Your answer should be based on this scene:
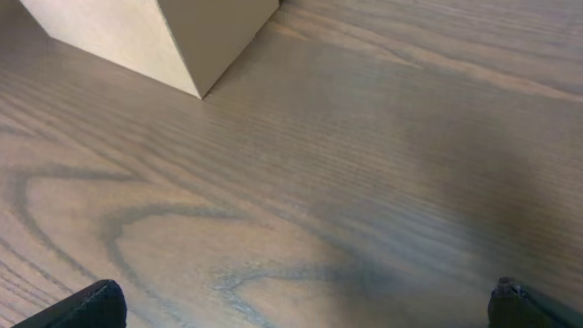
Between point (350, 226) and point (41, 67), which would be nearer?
point (350, 226)

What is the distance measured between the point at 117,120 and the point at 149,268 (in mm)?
136

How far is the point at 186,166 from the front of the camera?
0.948 ft

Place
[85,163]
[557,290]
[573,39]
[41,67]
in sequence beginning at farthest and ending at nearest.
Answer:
[41,67] → [573,39] → [85,163] → [557,290]

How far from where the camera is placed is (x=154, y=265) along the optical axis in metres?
0.252

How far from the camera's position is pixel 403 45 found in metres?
0.333

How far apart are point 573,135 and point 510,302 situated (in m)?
0.252

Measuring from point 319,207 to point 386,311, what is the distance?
3.18 inches

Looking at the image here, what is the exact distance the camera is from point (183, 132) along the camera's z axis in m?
0.306

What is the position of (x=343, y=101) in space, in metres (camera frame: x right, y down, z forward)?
(0.043, -0.051, 0.307)

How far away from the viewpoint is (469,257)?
0.234 m

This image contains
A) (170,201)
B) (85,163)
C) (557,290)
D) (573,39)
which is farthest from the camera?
(573,39)

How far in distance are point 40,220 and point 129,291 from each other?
0.310 ft

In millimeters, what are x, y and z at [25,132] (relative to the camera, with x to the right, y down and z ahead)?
(-225, -27, 321)

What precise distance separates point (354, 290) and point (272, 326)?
0.055m

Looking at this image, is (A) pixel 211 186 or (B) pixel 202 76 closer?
(A) pixel 211 186

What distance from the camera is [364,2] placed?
1.204 ft

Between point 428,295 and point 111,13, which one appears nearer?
point 428,295

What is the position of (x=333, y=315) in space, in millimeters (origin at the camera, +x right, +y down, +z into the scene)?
(26, 93, 225)

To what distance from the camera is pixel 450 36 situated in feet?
1.096

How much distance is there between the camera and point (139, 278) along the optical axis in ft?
0.815

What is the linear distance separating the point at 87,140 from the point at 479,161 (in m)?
0.308

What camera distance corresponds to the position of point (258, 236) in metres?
0.255
